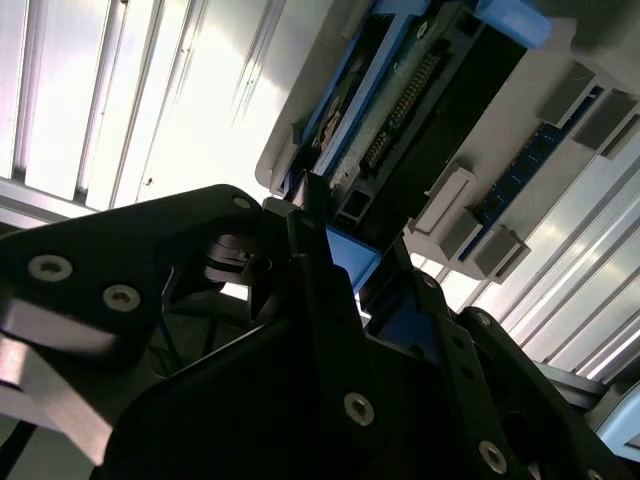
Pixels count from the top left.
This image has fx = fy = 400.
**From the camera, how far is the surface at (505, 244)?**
294mm

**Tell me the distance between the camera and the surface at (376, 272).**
137mm

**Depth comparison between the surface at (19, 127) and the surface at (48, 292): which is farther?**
the surface at (19, 127)

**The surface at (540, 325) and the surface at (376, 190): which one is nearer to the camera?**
the surface at (376, 190)

